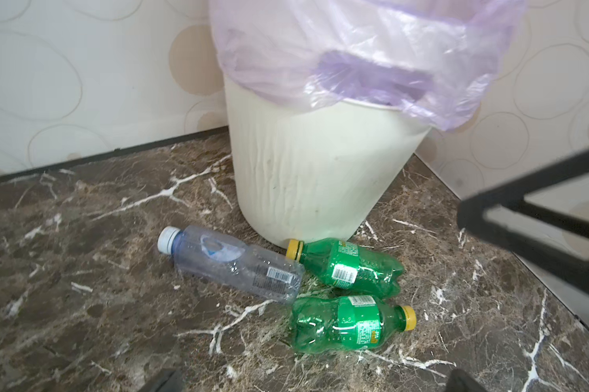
In top-left-origin pixel coordinates, is the y of the green bottle located at column 356, row 322 minus the y of the white cap located at column 171, row 231 negative or positive?
positive
Coming at the white cap located at column 171, row 231 from the same side as the green bottle located at column 356, row 322: is that the right or left in the camera image?
right
To tow the white cap located at column 171, row 231 farther from the green bottle located at column 356, row 322, which way should the robot drag it, left or right?
left
